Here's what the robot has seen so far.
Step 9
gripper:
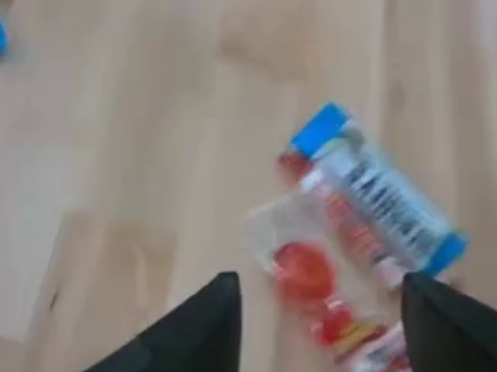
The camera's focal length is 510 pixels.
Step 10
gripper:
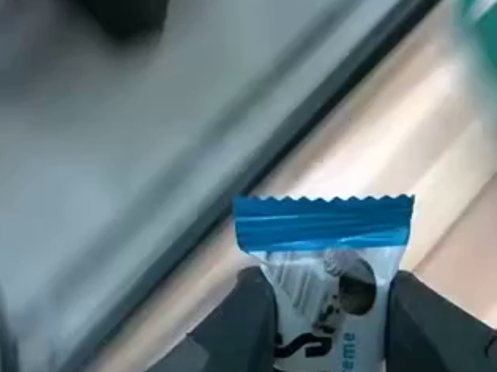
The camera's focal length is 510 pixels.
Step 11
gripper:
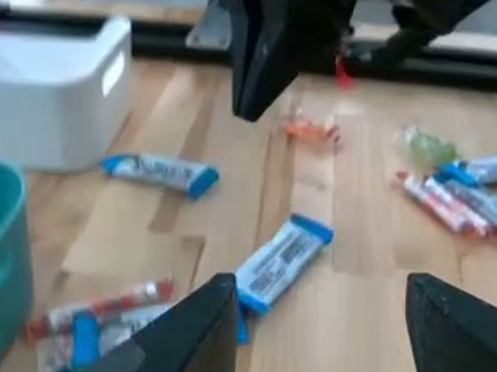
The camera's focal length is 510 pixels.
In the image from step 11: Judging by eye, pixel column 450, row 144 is 42.8 centimetres from the camera.
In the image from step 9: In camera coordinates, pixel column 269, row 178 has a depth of 22.5 centimetres.
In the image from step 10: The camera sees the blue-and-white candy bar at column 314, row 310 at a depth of 9.0 centimetres.
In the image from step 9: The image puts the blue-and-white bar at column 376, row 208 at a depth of 22.4 centimetres.
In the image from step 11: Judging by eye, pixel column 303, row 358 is 28.1 centimetres from the camera.
